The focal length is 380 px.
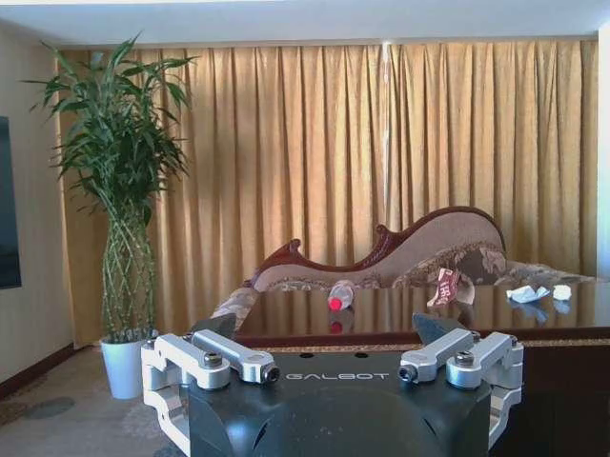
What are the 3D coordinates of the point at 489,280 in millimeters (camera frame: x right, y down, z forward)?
(1038, 267, 2110)

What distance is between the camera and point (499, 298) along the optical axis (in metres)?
1.06

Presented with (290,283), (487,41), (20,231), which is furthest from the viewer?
(487,41)

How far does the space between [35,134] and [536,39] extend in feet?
12.55

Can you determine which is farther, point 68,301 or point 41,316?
point 68,301

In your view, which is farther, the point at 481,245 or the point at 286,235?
the point at 286,235

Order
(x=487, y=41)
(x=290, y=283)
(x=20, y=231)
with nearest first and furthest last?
1. (x=290, y=283)
2. (x=20, y=231)
3. (x=487, y=41)

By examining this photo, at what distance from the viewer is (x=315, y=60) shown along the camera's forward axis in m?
2.88

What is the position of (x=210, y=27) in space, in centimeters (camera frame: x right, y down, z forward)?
(-61.7, -133.3, 240.4)

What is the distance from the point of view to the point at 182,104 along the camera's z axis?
9.429 feet

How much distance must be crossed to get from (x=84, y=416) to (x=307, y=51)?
2826 millimetres

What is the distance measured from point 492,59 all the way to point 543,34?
1.168ft

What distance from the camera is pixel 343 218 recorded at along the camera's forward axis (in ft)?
9.67

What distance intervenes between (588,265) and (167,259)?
3321 mm

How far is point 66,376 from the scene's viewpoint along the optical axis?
252.7cm

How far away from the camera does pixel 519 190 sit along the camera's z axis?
2993mm

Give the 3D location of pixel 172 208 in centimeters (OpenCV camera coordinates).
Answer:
(-103.7, -19.8, 292.4)

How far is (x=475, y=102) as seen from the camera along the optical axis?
9.700 feet

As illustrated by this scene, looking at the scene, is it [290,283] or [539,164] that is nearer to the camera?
[290,283]

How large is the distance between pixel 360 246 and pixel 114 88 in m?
1.98

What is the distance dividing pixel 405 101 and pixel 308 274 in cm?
161.7

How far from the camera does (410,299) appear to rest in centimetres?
108.1

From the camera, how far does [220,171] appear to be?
2.92 m
